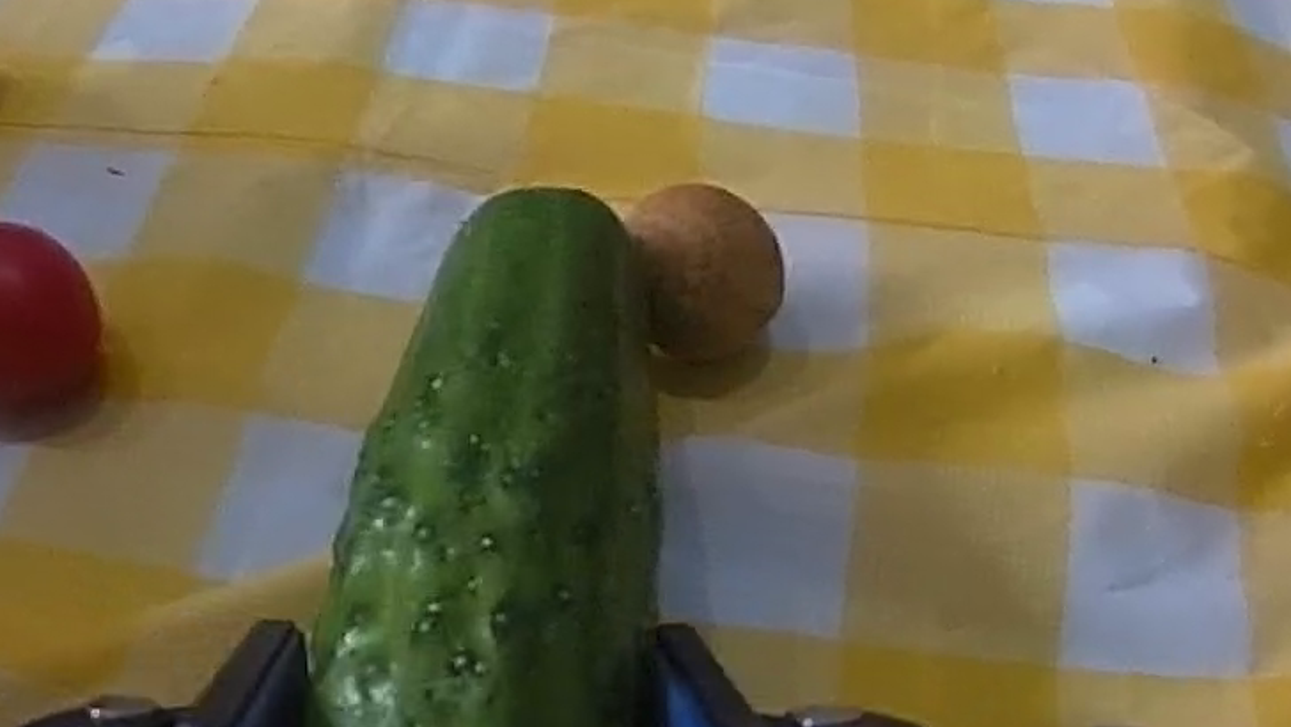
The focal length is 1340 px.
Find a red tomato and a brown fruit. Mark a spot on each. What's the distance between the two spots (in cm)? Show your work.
Red tomato: at (9, 323), depth ≈ 19.2 cm
Brown fruit: at (708, 252), depth ≈ 19.7 cm
Gap across the image ≈ 10.5 cm
Depth gap = 19.7 − 19.2 = 0.5 cm
Straight-line distance = √(gap across the image² + depth gap²) = √(10.5² + 0.5²) = 10.5 cm
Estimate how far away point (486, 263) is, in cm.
16.3
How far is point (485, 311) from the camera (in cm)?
15.6
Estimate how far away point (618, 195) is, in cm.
23.6
